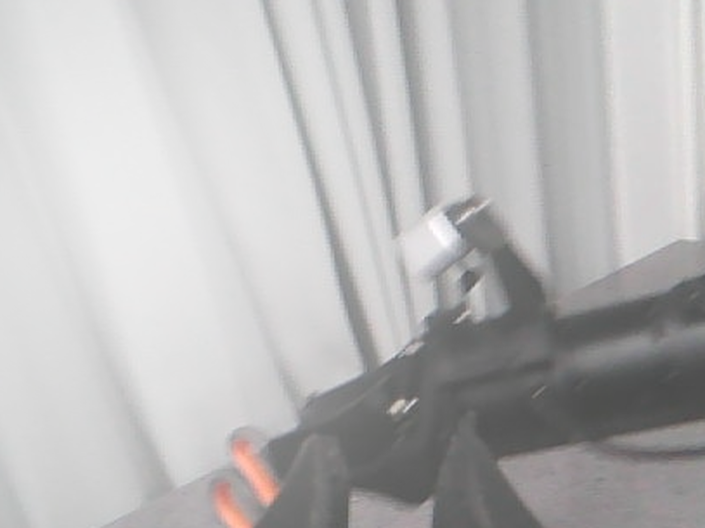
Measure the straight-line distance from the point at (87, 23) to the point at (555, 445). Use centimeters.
around 46.0 centimeters
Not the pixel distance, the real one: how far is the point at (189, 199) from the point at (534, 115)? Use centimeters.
around 41.6 centimeters
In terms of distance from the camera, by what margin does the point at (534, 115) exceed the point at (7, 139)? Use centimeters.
around 29.8 centimeters
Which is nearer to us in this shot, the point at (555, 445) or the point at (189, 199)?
the point at (555, 445)
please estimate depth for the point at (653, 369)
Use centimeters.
around 31.4 centimeters
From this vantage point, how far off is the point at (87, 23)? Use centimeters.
around 61.9 centimeters
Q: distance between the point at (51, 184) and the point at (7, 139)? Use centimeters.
around 4.4 centimeters
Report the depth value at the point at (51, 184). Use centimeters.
around 64.7 centimeters
